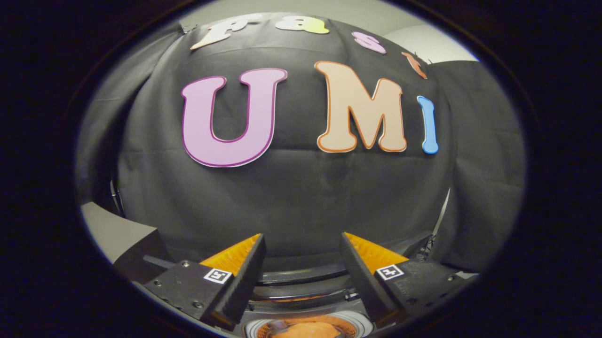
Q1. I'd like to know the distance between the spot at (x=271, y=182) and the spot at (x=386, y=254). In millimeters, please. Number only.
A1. 311

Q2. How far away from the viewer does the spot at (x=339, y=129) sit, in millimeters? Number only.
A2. 370

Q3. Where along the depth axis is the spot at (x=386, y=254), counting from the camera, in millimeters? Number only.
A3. 90

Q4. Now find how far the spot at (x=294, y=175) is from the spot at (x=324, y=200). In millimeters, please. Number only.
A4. 111

